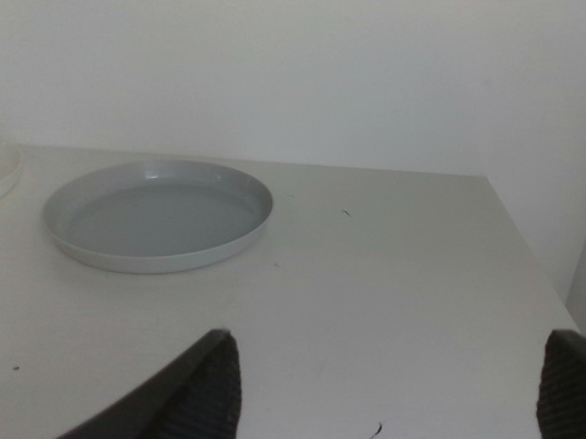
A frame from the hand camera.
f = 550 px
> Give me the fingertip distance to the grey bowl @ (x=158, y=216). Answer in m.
0.428 meters
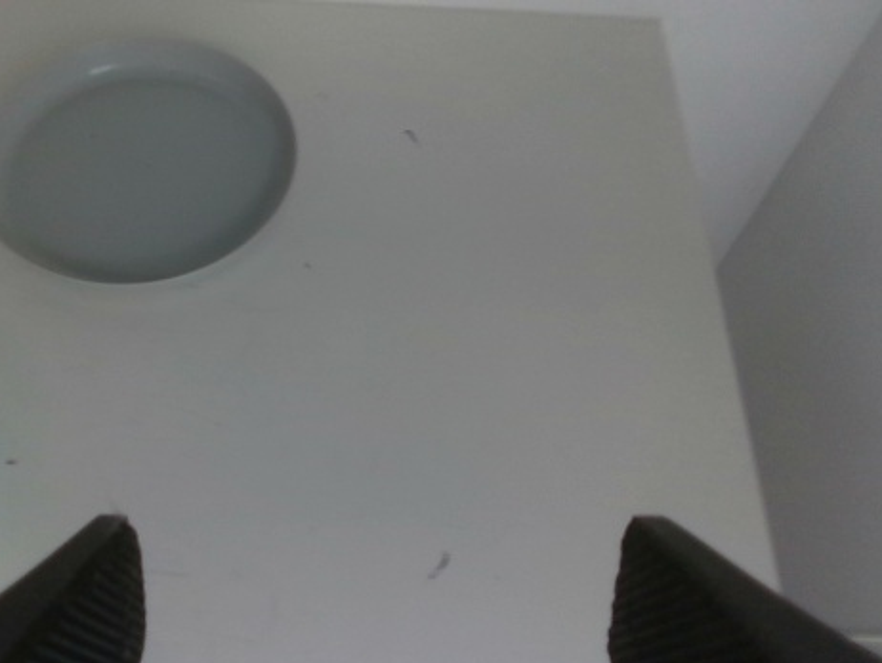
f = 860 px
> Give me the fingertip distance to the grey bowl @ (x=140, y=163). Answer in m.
0.450 meters
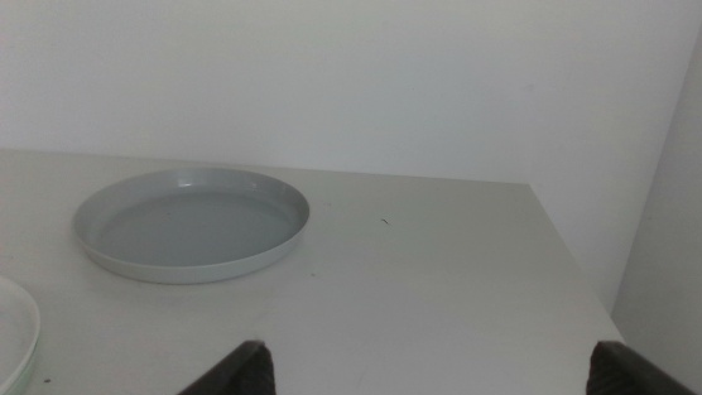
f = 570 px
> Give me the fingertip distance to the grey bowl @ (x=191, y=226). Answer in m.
0.426 meters
